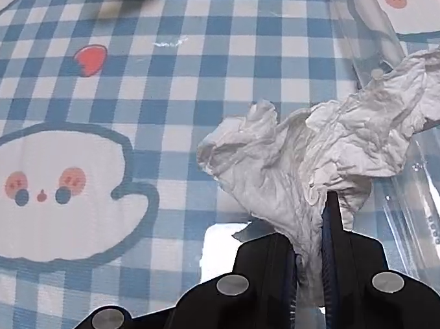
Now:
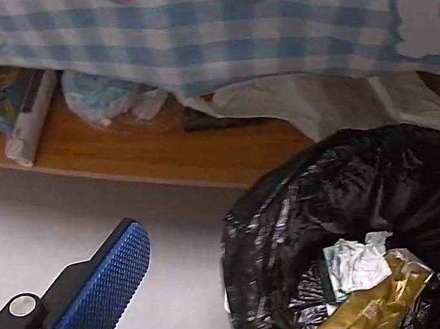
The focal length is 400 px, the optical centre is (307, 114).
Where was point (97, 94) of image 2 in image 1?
hidden
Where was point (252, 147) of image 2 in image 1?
hidden
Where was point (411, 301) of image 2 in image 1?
out of view
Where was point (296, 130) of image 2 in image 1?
hidden
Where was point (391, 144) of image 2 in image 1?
out of view
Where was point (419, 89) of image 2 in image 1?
hidden
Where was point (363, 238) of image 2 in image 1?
out of view
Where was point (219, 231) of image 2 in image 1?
out of view
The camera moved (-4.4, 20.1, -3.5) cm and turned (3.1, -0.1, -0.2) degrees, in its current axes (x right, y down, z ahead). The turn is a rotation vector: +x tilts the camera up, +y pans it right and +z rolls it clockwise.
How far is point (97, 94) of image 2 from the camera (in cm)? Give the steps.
Same point in image 1: hidden, so can't triangulate
Estimated depth ~ 39.2 cm
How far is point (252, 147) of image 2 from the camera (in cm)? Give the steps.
Same point in image 1: hidden, so can't triangulate
Estimated depth ~ 43.8 cm
